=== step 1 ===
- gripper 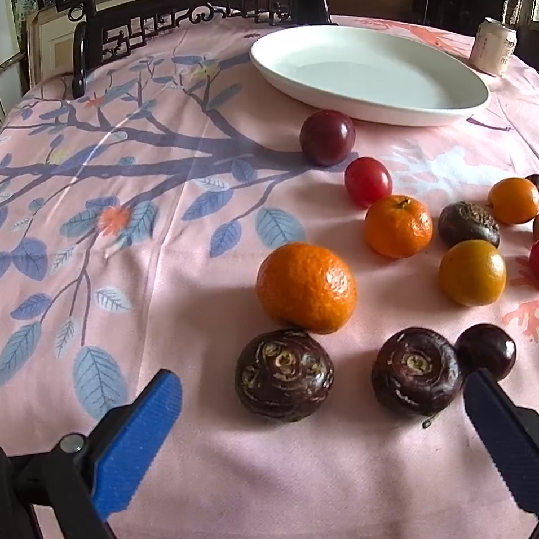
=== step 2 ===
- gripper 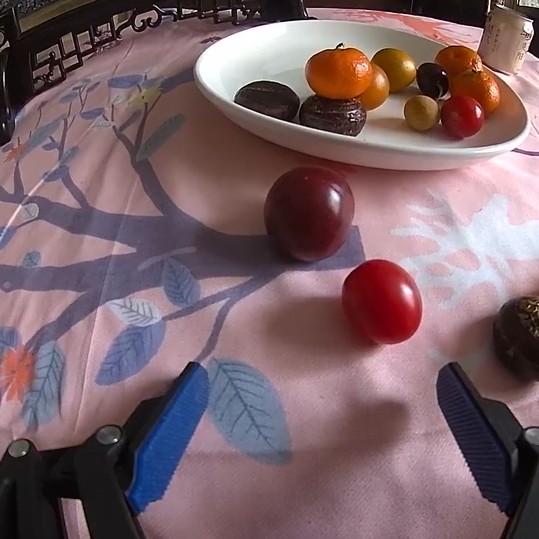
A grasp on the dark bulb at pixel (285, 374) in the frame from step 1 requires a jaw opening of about 4 cm.
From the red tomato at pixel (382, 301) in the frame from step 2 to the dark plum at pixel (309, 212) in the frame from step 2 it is 5 cm.
